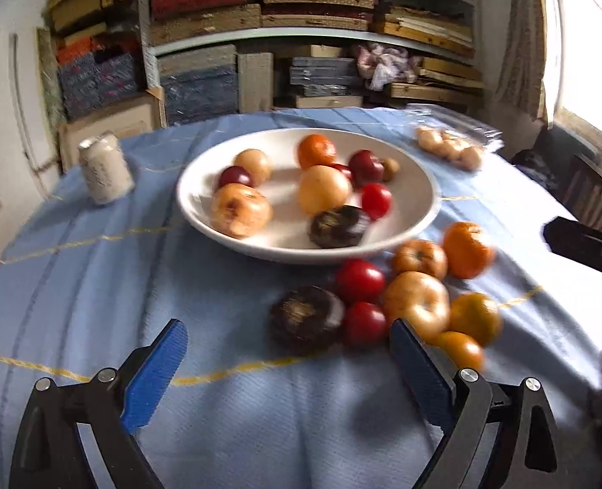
From where the picture was taken, the surface at (189, 118) is about 1.153 m away.
From where the picture was taken, the surface at (434, 158) is about 0.383 m away.
From where the picture was taken, the surface at (377, 137) is about 0.445 m away.
From where the picture was taken, the surface at (280, 264) is about 0.197 m away.
From where the picture was taken, the surface at (153, 168) is about 0.352 m away.
From where the picture was taken, the surface at (424, 78) is about 1.110 m away.
The estimated distance from the surface at (189, 118) to the surface at (379, 183) is 1.260 m.
